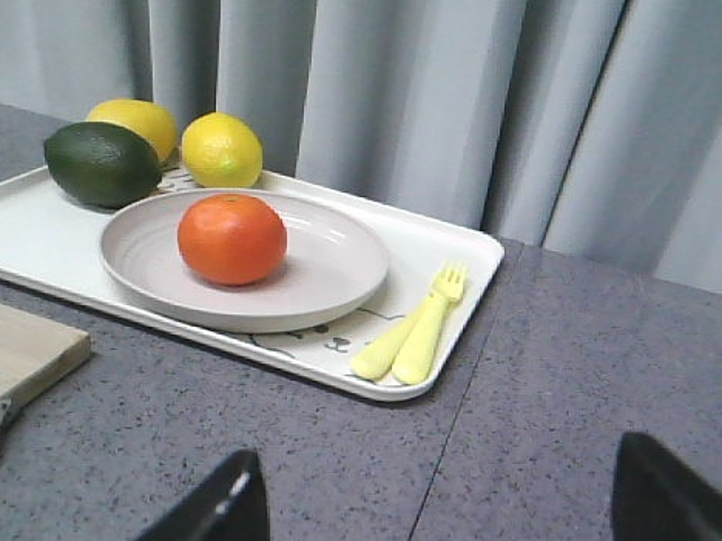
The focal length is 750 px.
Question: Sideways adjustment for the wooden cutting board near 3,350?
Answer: Should be 0.230 m left.

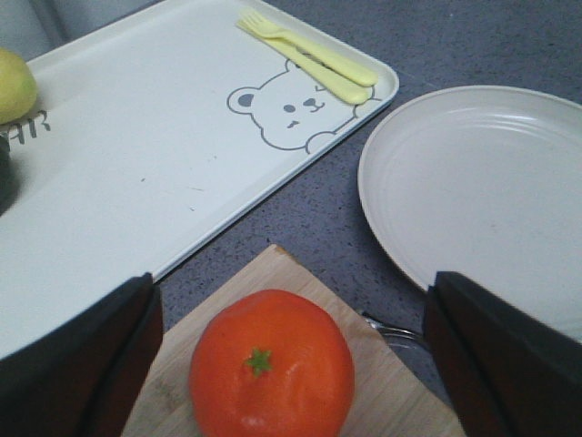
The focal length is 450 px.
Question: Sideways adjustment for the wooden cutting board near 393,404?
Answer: Should be 0.050 m right.

